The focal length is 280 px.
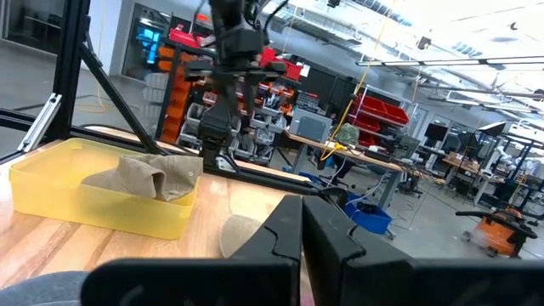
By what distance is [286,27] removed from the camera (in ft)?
13.90

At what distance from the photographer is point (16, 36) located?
3.69 metres

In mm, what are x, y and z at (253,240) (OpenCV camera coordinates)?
(-5, 21, 66)

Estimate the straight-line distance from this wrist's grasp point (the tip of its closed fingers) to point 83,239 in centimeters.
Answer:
39.1

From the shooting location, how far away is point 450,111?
4604 mm

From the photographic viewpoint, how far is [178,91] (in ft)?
7.58

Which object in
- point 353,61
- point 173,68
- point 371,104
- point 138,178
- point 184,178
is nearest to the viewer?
point 138,178

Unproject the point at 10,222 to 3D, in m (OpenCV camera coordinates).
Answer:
(-0.351, 0.091, 0.363)

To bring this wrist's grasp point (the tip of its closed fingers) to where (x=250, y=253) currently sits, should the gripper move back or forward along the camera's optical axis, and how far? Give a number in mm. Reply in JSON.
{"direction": "back", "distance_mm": 50}

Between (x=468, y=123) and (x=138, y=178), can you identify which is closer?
(x=138, y=178)

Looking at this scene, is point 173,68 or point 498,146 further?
point 498,146

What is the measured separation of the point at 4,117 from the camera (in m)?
0.63

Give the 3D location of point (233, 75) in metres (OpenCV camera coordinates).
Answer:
(-0.066, -0.129, 0.452)

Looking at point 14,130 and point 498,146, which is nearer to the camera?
point 14,130

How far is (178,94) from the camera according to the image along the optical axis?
2.31m

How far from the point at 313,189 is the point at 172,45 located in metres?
1.94

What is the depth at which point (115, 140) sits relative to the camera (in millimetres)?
699

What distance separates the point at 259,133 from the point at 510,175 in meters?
4.24

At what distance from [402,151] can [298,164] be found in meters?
1.32

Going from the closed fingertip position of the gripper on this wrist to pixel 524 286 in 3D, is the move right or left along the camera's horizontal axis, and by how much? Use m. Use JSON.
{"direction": "right", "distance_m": 0.021}

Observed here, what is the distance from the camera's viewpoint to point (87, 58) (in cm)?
60.5

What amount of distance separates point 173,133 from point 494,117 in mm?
5075

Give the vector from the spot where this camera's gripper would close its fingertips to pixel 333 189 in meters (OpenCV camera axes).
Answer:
(0.171, 0.088, 0.715)

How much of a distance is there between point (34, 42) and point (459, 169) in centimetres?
656.8

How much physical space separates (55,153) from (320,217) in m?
0.55

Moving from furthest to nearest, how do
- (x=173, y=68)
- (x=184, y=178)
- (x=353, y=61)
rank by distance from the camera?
1. (x=353, y=61)
2. (x=173, y=68)
3. (x=184, y=178)

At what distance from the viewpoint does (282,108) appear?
2.24 m
